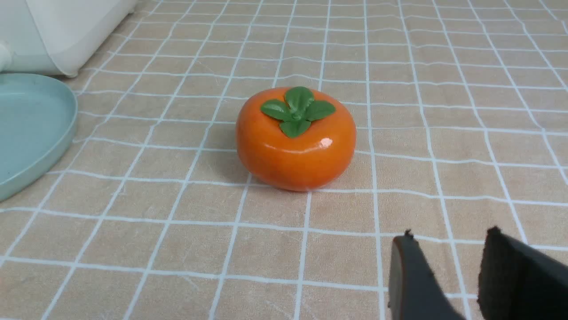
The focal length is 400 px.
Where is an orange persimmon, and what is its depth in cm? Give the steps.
Position in the image: (295, 138)
Endpoints: (236, 139), (355, 139)
Size in the image = 355 − 236 = 119 px
Physical size ≈ 8.4 cm
Depth = focal length × physical size ÷ size in the image = 400 × 8.4 ÷ 119 = 28.2 cm
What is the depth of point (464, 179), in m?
0.31
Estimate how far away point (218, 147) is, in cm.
34.4
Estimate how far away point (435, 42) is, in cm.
47.4
